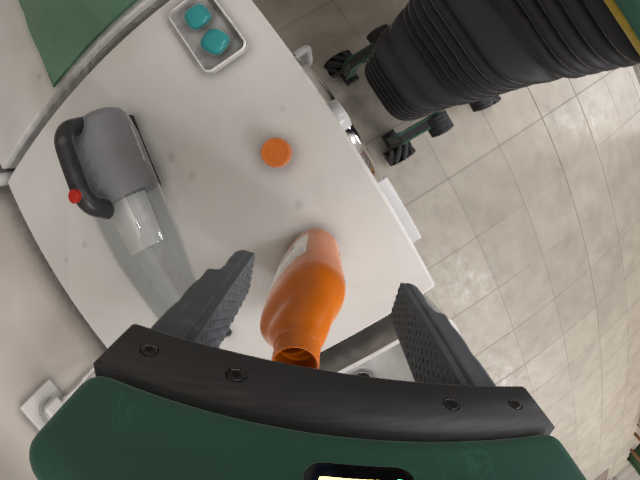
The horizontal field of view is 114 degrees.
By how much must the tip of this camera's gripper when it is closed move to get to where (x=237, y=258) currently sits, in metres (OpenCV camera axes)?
(-0.045, -0.018, -0.022)

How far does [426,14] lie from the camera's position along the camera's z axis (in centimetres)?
47.6

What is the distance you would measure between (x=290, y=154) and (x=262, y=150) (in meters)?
0.036

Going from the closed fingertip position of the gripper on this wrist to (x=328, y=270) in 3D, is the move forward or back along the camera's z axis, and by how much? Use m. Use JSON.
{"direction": "forward", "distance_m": 0.101}

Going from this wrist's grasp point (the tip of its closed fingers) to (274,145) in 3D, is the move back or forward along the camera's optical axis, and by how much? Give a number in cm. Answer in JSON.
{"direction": "forward", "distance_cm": 20.8}

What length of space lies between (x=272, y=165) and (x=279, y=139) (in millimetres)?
34

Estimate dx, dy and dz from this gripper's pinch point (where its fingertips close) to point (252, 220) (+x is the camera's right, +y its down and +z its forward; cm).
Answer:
(-9.6, -5.4, 25.6)

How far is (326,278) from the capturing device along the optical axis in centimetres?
27.6

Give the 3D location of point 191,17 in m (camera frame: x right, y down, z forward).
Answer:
(-0.178, -0.308, 0.346)

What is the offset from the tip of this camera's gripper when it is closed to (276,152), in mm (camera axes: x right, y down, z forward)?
(-58, -138, 210)

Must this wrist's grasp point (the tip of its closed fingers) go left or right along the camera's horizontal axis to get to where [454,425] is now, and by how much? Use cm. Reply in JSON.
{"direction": "right", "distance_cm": 2.7}

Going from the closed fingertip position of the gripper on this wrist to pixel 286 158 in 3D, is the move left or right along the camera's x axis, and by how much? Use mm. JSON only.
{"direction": "left", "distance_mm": 45}

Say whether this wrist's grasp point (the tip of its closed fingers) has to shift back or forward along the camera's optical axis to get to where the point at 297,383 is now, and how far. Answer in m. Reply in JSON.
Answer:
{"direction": "back", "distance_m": 0.118}

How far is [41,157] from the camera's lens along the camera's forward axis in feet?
1.341

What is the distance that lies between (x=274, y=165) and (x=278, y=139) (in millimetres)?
34

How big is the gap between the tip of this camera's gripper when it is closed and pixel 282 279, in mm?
123

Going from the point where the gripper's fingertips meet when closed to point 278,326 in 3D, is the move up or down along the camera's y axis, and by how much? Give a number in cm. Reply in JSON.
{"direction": "down", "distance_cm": 4.0}

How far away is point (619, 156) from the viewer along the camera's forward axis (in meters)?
1.206

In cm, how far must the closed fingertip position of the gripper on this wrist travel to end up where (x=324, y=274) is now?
9.5

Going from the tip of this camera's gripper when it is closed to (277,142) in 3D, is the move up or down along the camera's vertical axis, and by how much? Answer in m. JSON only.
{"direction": "up", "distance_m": 0.150}
